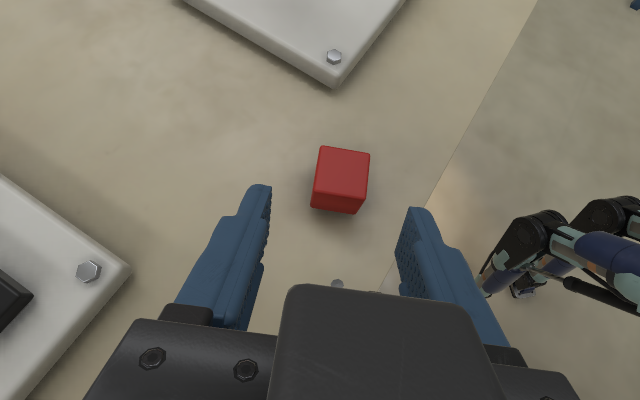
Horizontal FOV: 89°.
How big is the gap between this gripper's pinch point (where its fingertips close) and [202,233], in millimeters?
97

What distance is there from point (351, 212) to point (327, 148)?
1.79 inches

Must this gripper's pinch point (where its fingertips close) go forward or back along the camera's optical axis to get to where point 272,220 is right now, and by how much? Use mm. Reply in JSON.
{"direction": "forward", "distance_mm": 58}

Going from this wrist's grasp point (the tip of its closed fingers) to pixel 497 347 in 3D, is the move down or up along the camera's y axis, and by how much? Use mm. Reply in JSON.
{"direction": "down", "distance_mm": 29}

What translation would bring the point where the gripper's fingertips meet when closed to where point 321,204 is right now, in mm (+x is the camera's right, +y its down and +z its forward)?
(-7, -7, 52)

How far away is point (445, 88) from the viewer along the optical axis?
10.42 inches

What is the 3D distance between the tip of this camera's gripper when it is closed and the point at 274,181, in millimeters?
81

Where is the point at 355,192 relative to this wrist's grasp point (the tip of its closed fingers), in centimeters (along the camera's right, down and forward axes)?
(1.3, -1.4, 3.5)

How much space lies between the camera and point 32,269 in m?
0.18

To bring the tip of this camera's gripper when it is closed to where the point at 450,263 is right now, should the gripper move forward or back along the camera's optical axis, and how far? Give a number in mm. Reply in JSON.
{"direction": "back", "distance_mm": 41}

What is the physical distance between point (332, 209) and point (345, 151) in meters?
0.04

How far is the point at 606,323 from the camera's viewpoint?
3.533 feet

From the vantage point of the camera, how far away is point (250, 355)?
2.59 inches

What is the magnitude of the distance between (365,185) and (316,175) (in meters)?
0.03

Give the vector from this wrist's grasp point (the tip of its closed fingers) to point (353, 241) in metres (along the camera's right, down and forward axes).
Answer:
(0.014, 0.017, 0.058)

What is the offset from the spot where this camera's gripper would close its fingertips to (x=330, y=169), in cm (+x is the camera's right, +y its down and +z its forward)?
(-0.1, -2.8, 3.9)

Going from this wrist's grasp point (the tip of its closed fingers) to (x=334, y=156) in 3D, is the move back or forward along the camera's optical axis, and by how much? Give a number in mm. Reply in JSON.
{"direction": "forward", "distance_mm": 42}

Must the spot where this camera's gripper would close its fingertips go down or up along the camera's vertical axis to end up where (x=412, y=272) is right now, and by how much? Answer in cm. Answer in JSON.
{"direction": "down", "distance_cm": 2.0}

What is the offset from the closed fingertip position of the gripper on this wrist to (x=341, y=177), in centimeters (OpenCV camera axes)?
(0.5, -2.3, 3.7)

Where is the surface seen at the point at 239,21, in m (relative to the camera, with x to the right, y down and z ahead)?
(-0.061, -0.135, 0.248)
